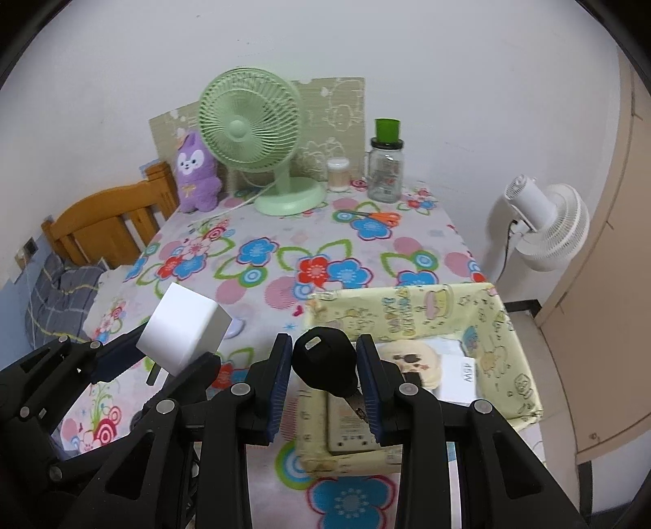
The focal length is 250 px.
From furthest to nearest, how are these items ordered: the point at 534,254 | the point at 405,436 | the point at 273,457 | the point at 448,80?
1. the point at 534,254
2. the point at 448,80
3. the point at 273,457
4. the point at 405,436

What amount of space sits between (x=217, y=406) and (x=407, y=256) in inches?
15.20

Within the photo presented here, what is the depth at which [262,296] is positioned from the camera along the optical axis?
14.38 inches

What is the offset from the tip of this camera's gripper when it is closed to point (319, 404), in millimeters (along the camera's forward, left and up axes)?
(58, 5, -67)

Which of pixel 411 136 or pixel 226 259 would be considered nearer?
pixel 226 259

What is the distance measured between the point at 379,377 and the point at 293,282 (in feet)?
1.002

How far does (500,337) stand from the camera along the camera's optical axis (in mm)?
192

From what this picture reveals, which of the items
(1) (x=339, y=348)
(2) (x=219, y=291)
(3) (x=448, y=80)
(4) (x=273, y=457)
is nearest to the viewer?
(1) (x=339, y=348)

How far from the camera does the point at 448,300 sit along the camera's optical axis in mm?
232

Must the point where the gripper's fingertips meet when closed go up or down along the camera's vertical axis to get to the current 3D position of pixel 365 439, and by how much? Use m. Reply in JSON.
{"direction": "down", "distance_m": 0.110}

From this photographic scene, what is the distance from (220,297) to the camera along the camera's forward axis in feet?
1.211

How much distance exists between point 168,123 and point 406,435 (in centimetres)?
78.7

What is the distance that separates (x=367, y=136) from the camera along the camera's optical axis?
0.555 meters

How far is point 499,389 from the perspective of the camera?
18.1 cm

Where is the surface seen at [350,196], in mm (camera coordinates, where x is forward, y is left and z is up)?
(564, -64, 192)

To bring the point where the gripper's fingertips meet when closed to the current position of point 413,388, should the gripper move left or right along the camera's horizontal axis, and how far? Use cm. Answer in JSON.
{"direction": "right", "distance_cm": 3.0}

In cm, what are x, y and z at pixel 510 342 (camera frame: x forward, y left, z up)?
(17.7, -17.1, -5.8)

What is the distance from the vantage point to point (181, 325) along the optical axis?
0.370 feet

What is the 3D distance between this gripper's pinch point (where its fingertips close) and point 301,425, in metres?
0.068

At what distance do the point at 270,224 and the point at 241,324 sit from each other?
0.810 feet

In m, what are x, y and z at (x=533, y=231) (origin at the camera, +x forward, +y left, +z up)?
(0.517, -0.593, 0.134)

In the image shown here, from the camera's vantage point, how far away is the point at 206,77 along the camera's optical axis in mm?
420

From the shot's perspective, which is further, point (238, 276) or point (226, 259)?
point (226, 259)

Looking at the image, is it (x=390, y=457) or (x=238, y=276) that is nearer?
(x=390, y=457)

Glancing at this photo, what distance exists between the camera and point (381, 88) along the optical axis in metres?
0.459

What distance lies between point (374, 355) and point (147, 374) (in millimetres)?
340

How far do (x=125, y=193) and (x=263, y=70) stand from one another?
629 millimetres
